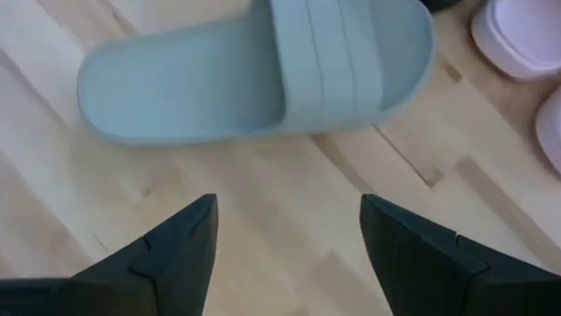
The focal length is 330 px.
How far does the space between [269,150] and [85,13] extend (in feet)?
0.594

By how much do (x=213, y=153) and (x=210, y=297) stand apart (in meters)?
0.102

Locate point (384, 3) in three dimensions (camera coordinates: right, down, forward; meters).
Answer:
(0.078, -0.116, 0.245)

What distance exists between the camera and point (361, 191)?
0.820 feet

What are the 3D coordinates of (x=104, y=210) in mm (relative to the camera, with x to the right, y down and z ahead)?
(-126, 37, 228)

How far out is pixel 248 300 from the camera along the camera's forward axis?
23.1 cm

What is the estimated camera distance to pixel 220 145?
9.58 inches

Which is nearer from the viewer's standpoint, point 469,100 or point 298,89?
point 298,89

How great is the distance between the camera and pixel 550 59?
252 millimetres

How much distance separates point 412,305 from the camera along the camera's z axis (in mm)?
80

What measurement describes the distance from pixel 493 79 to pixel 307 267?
215 mm

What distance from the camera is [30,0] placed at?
0.802 feet

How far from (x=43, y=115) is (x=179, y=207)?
4.83 inches

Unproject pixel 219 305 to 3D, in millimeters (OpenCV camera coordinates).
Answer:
(-43, 103, 228)

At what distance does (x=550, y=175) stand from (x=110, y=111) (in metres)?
0.341

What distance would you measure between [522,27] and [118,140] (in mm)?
311

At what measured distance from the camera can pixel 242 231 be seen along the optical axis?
23.7 cm

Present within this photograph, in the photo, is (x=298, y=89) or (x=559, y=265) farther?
(x=559, y=265)

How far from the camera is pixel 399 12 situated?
245 millimetres

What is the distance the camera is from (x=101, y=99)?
22.5cm
